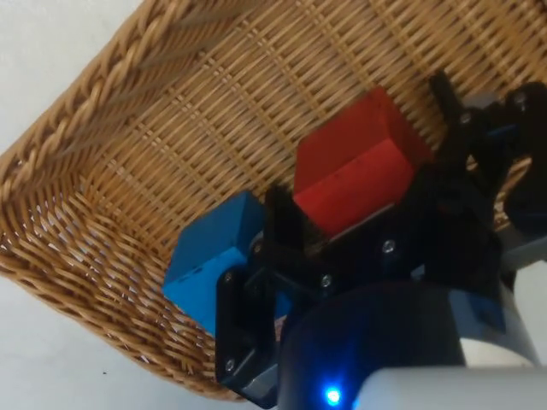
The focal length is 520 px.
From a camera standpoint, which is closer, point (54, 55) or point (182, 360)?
point (54, 55)

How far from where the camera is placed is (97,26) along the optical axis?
0.251 m

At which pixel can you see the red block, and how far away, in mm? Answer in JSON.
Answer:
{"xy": [359, 163], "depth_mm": 205}

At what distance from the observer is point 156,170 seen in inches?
10.94

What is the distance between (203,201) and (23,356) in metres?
0.228

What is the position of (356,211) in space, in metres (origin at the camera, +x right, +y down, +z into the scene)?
(0.034, -0.001, 0.217)

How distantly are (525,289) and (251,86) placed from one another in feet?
0.670

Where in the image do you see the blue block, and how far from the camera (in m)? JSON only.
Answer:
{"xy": [209, 257], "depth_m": 0.243}

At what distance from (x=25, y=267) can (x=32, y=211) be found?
0.029 m

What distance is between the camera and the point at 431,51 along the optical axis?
0.760ft

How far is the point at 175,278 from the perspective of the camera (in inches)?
9.97

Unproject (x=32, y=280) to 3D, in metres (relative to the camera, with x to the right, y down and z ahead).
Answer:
(-0.123, 0.033, 0.265)

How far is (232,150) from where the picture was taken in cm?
26.6

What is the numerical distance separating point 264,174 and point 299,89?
0.050 meters

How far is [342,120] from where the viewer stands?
0.239 meters

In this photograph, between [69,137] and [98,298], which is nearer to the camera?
[69,137]

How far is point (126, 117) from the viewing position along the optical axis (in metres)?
0.255

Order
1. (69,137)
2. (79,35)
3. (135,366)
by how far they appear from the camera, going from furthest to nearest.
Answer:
(135,366) > (79,35) > (69,137)

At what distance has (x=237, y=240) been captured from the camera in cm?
23.7
